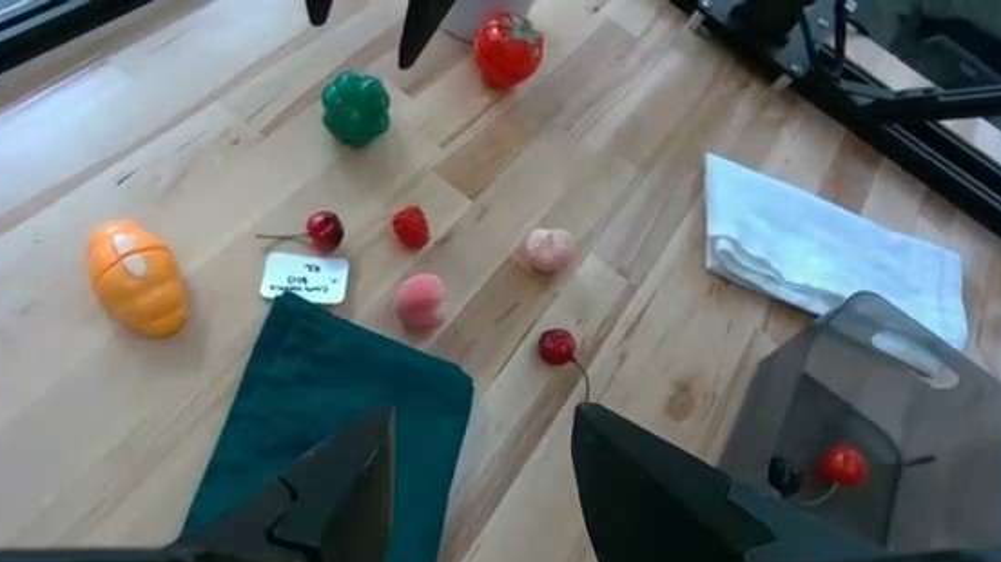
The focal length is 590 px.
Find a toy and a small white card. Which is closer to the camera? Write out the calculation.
Toy: pixel (136, 280), depth ≈ 30.3 cm
Small white card: pixel (305, 274), depth ≈ 36.1 cm
Depths: 30.3 < 36.1
Closer: toy
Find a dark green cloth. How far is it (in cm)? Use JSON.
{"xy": [325, 372], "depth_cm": 32.5}
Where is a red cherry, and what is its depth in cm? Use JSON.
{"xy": [842, 463], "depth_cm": 38.9}
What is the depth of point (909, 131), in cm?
59.5
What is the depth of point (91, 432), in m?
0.29
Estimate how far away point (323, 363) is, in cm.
32.7
